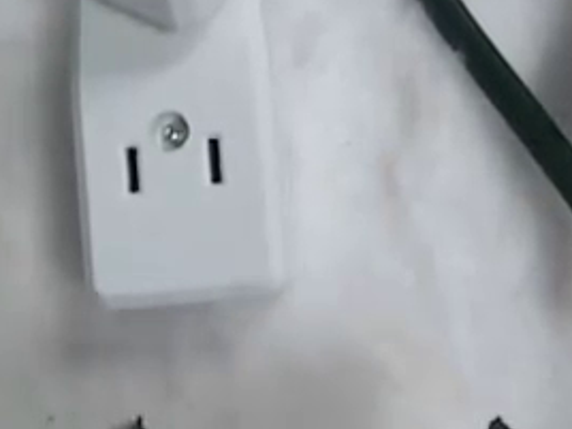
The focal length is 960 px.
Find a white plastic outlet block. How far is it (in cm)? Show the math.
Pixel: (176, 191)
Endpoints: (166, 35), (187, 301)
Apparent size = sqrt((187 - 166)**2 + (301 - 35)**2) = 267 px
Physical size ~ 3.8 cm
Depth = focal length * physical size / apparent size = 960 * 3.8 / 267 = 13.7 cm
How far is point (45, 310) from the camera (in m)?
0.162
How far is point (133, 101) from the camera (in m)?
0.137
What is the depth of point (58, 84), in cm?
16.4
